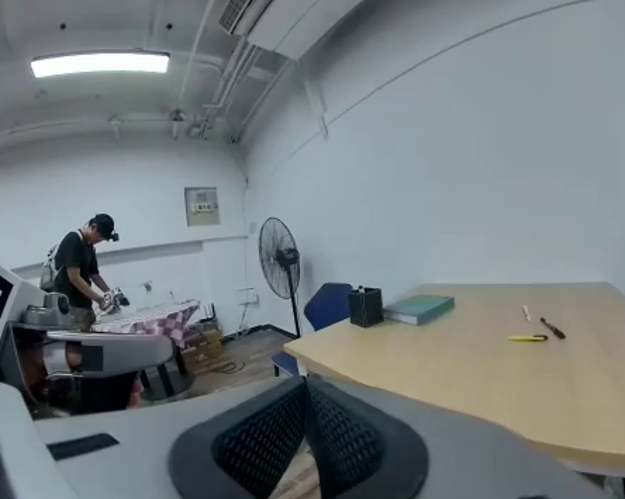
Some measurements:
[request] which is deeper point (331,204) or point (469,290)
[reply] Looks like point (331,204).
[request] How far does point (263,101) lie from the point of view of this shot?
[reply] Maybe 2.35 meters.
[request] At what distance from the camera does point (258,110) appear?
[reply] It's about 2.48 meters away.
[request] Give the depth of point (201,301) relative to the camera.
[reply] Roughly 2.57 meters from the viewpoint.
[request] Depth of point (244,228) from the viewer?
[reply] Roughly 2.97 meters from the viewpoint.
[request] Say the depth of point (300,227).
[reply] 2.12 meters.
